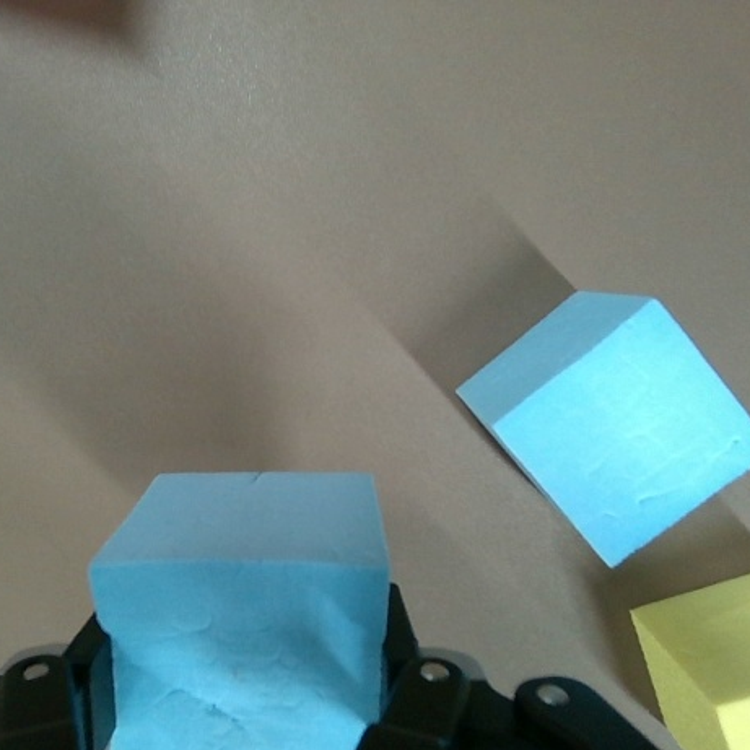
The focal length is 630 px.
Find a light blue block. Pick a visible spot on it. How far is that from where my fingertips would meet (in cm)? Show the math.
Where the fingertips would meet: at (255, 635), depth: about 16.4 cm
Light blue block: at (241, 586), depth: about 12.7 cm
Forward = object depth - fingertip depth = 12.7 - 16.4 = -3.7 cm
Right of the fingertips: about 0.0 cm
Down from the fingertips: about -2.4 cm
Distance = sqrt(forward^2 + right^2 + down^2) = sqrt((-3.7)^2 + 0.0^2 + (-2.4)^2) = 4.4 cm
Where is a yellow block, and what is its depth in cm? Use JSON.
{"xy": [724, 646], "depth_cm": 22.4}
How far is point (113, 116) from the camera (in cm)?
23.5
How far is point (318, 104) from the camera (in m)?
0.230
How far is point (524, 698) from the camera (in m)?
0.105
